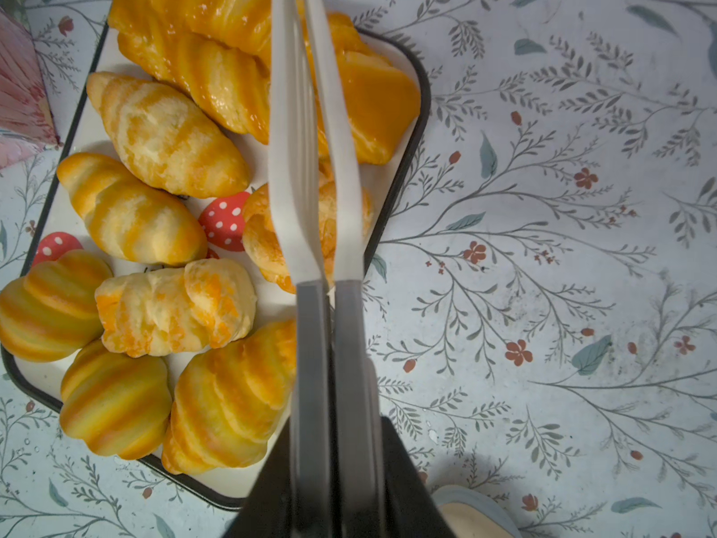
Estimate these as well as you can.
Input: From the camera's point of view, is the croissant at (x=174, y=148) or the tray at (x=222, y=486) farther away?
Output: the tray
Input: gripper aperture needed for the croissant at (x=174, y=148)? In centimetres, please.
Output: 6.4 centimetres
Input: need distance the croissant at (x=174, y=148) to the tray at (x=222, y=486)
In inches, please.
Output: 9.6 inches
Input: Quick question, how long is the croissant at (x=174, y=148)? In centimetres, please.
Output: 12.8 centimetres
